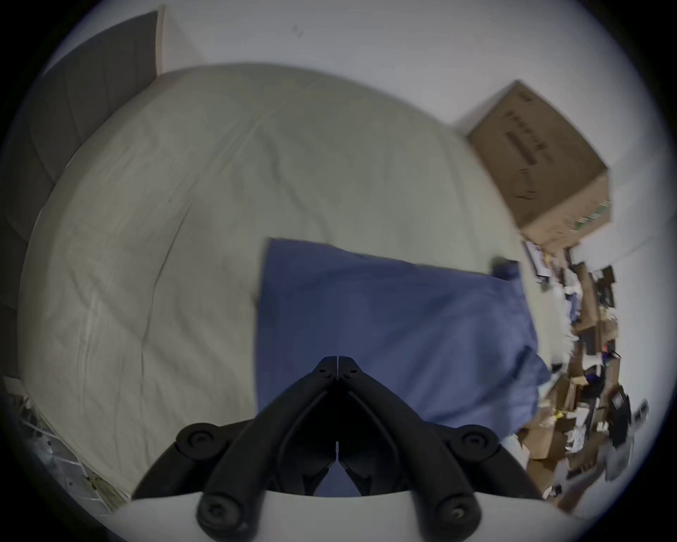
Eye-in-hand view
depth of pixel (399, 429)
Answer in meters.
0.048 m
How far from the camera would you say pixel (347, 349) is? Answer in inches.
7.8 in
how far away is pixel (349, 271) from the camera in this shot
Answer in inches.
9.1 in
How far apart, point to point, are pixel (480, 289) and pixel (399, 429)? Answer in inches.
13.8 in
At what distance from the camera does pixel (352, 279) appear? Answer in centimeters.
22.9 cm
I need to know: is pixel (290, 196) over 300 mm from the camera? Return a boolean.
false
